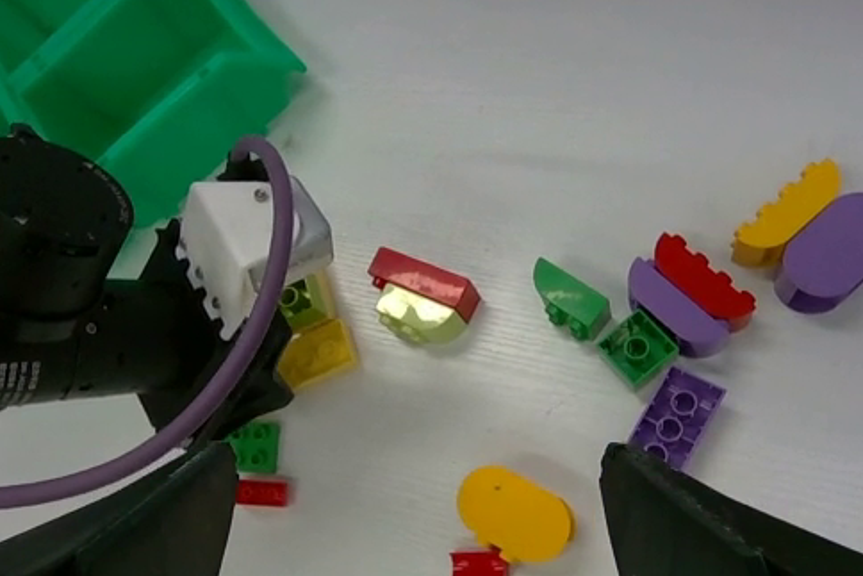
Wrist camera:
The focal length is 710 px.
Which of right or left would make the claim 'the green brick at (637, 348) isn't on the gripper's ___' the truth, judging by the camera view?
left
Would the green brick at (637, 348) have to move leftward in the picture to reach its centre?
yes
